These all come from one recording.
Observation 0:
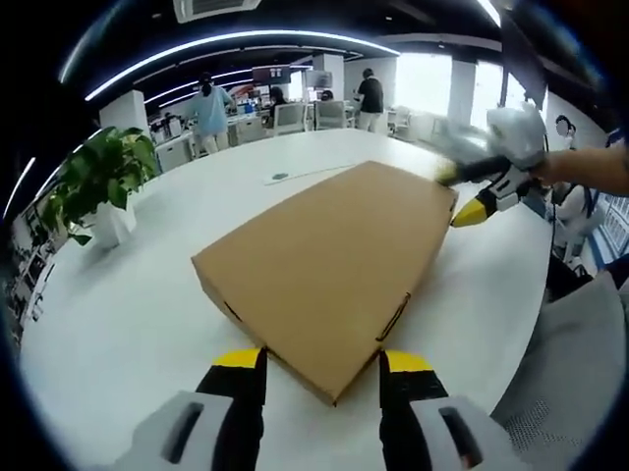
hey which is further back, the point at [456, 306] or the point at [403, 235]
the point at [456, 306]
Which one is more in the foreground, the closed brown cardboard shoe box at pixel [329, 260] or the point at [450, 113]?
the closed brown cardboard shoe box at pixel [329, 260]
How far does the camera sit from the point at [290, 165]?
55.4 cm
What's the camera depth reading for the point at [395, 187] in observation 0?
23.7 cm
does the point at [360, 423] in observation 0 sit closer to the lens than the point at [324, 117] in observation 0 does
yes
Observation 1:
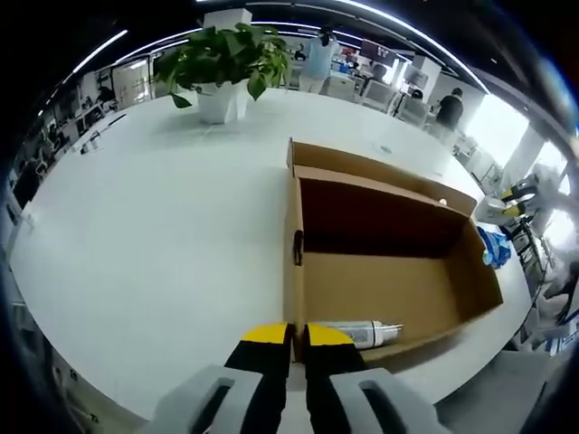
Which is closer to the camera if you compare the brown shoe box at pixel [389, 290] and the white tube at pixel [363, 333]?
the white tube
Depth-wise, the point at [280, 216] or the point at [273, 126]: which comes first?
the point at [280, 216]
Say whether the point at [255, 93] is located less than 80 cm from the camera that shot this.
yes
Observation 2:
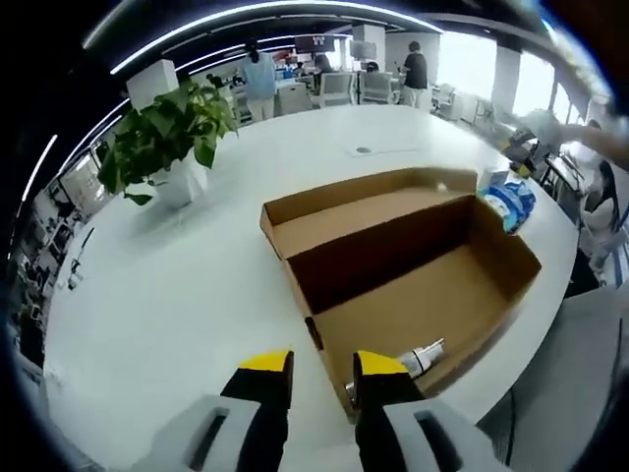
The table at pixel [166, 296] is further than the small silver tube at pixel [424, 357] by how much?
9.7 cm
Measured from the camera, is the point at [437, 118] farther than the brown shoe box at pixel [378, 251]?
yes
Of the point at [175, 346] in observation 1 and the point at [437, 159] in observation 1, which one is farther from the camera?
the point at [437, 159] in observation 1
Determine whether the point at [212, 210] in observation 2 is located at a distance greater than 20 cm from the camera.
yes
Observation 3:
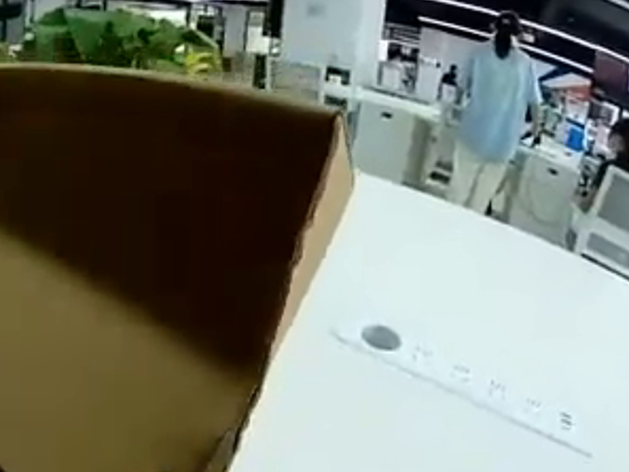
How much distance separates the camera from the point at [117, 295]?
15.7 cm
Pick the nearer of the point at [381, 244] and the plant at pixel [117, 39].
the plant at pixel [117, 39]
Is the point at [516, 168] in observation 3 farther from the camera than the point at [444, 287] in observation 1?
yes
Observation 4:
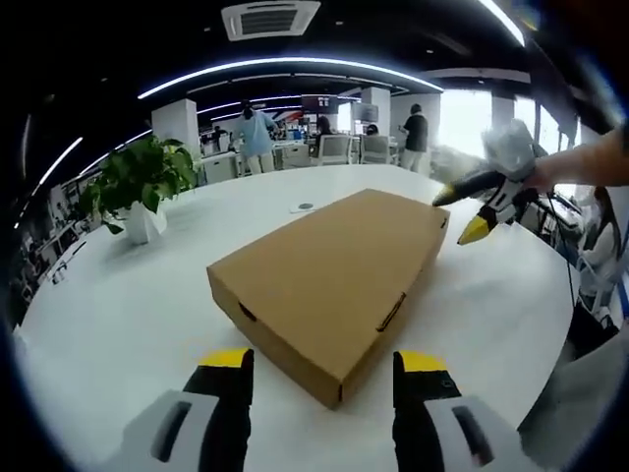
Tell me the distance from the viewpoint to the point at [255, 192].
68.6 cm
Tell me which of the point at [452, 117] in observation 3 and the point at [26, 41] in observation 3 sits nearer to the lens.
the point at [26, 41] in observation 3
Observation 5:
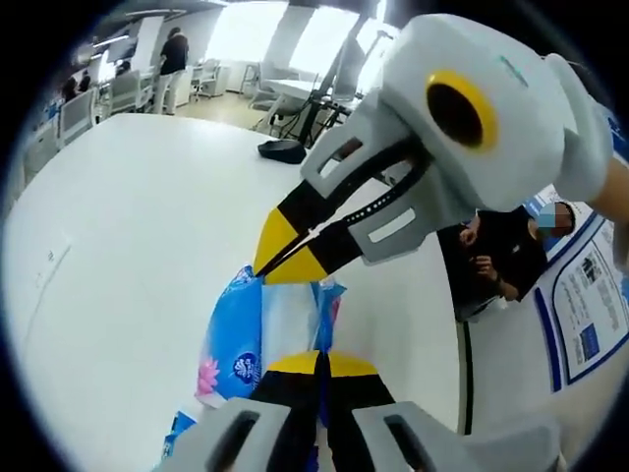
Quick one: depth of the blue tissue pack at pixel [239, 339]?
11.5 cm
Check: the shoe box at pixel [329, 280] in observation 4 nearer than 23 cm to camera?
yes
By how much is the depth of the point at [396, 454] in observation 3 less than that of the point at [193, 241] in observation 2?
5.1 cm
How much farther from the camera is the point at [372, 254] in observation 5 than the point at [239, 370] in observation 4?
2.4 cm
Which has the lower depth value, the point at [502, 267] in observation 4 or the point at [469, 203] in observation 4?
the point at [502, 267] in observation 4
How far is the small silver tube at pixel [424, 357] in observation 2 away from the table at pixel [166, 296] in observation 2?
38.9 cm
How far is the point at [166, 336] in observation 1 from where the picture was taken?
14.7 cm
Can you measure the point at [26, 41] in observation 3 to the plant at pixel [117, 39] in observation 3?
12.6 cm
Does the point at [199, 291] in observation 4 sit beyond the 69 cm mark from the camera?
no
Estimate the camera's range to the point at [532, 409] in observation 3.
37.0 cm
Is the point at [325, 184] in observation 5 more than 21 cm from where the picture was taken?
no
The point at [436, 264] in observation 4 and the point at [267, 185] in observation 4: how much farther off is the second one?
43.7 cm
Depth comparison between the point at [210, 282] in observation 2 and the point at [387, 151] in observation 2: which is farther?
the point at [387, 151] in observation 2
